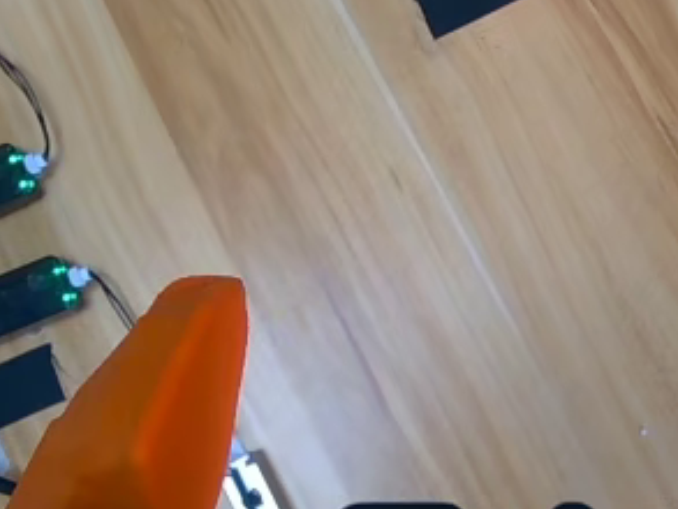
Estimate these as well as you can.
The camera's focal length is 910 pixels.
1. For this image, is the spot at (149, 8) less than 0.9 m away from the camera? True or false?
true
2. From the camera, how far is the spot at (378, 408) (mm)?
approx. 369 mm
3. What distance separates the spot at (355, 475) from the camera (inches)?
approx. 14.4 in
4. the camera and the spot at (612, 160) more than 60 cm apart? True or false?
false
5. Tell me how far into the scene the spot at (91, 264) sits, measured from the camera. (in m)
approx. 0.394 m
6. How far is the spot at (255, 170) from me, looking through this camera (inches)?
approx. 15.4 in
